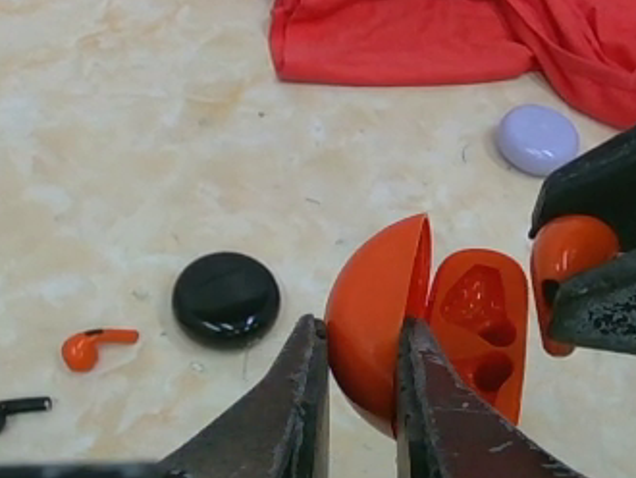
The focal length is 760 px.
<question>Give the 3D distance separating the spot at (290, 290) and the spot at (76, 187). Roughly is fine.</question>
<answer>125 mm</answer>
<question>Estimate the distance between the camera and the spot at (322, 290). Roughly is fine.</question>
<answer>The spot at (322, 290) sits about 373 mm away.</answer>
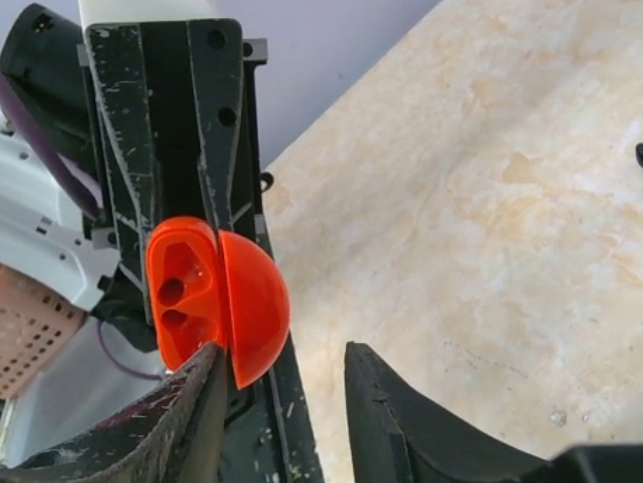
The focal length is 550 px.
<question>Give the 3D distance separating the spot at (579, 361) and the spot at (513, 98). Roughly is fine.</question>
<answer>256 mm</answer>
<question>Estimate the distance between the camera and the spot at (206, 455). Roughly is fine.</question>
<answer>The spot at (206, 455) sits about 109 mm away.</answer>
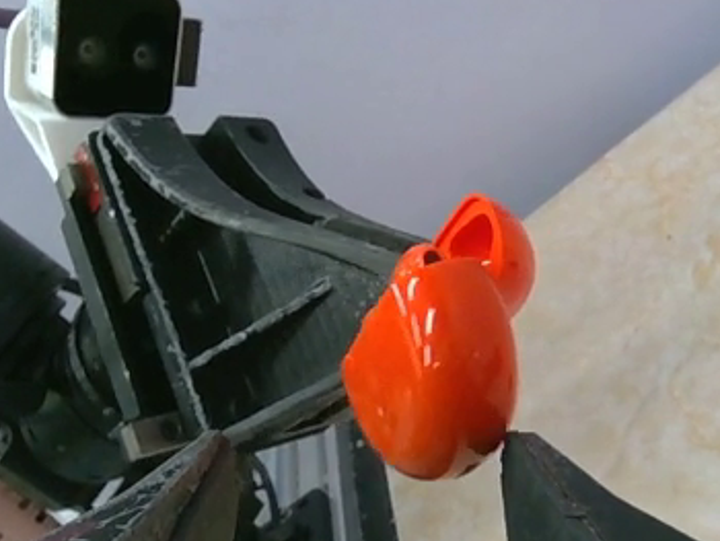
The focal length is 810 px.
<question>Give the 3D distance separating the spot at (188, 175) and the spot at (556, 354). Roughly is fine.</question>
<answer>360 mm</answer>
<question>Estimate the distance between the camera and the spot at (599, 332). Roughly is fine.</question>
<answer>The spot at (599, 332) sits about 513 mm away.</answer>
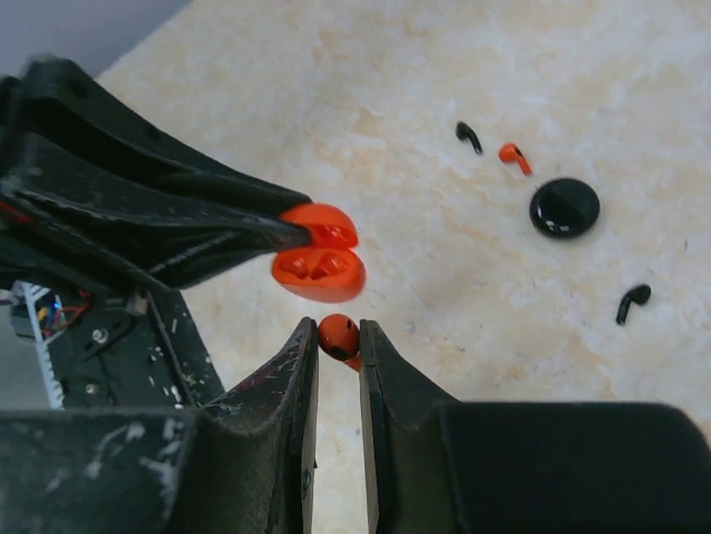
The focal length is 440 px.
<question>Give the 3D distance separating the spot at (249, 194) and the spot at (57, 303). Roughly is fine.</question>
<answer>373 mm</answer>
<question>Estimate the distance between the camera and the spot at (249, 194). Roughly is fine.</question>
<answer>The spot at (249, 194) sits about 211 mm away.</answer>
